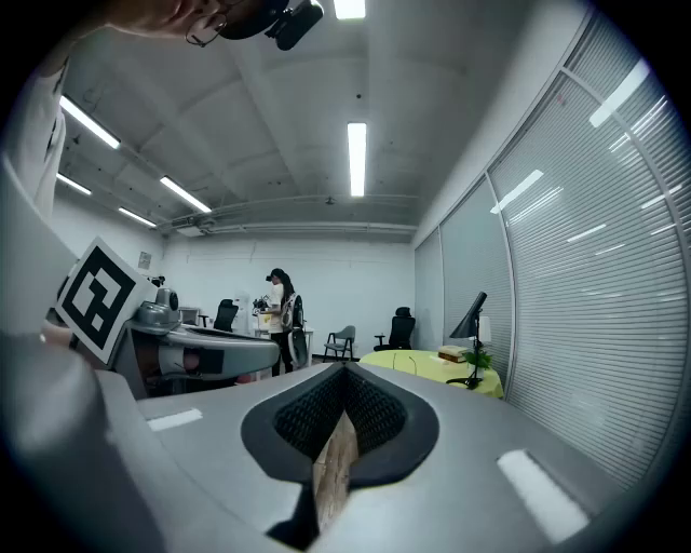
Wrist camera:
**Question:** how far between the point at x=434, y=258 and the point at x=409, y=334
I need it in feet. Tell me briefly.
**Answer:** About 4.5 feet.

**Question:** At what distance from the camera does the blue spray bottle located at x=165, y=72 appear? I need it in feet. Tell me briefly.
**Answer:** I can't answer that: there isn't a blue spray bottle in the photo.

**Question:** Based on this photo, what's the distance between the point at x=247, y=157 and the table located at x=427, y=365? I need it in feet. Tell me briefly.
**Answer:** 13.8 feet or so.

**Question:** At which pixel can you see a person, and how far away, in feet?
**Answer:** x=283, y=313, 6.2 feet

